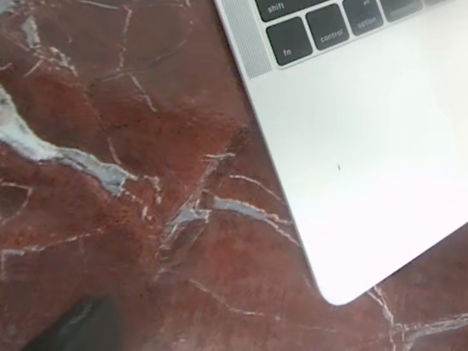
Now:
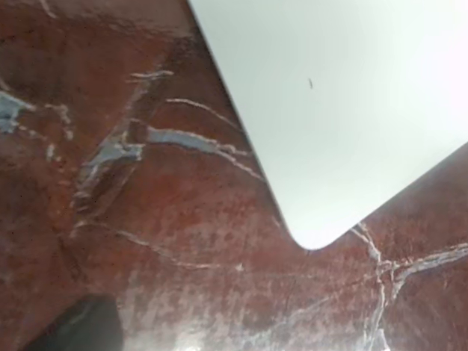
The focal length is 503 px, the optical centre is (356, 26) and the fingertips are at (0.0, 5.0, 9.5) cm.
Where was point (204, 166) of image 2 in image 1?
[254, 230]
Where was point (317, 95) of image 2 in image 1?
[345, 178]
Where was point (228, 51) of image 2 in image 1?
[276, 139]
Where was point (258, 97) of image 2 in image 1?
[299, 176]
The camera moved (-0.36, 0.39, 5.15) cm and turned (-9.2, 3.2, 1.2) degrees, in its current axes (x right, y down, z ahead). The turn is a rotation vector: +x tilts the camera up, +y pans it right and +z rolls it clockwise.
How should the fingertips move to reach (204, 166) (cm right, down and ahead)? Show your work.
Match in image 1: (254, 230)
Lens distortion: small
Corrected for the turn = (254, 230) rotated by (9.2, -3.2, -1.2) degrees = (234, 145)
Disparity in x = 234 - 204 = 30 px
Pixels from centre = 234 - 356 = -122 px
Depth = (focal length * move right - pixels from centre * move ahead) / disparity = (503 * (-0.36) - (-122) * 5.15) / 30 = (-181.08 - (-628.3)) / 30 = 447.22 / 30 = 14.9 cm
Right of the camera: about -4.5 cm
Down from the camera: about 3.9 cm
From the fingertips = (right, down, depth) - fingertips = (-4.5, 3.9, 14.9) - (0.0, 5.0, 9.5) = (-4.5, -1.1, 5.4) cm
Would the fingertips close on that exact spot? no
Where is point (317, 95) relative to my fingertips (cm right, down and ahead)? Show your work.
Match in image 1: (345, 178)
Lens distortion: small
Corrected for the turn = (345, 178) rotated by (9.2, -3.2, -1.2) degrees = (320, 94)
Disparity in x = 320 - 317 = 3 px, too small to triangulate
Estimated depth: about 16.7 cm
Right of the camera = (x - centre x) * depth / focal length = (317 - 356) * 16.7 / 503 = -1.3 cm
Down from the camera = (y - centre y) * depth / focal length = (95 - 26) * 16.7 / 503 = 2.3 cm
From the fingertips = (right, down, depth) - fingertips = (-1.3, 2.3, 16.7) - (0.0, 5.0, 9.5) = (-1.3, -2.7, 7.2) cm
Would the fingertips close on that exact spot? no
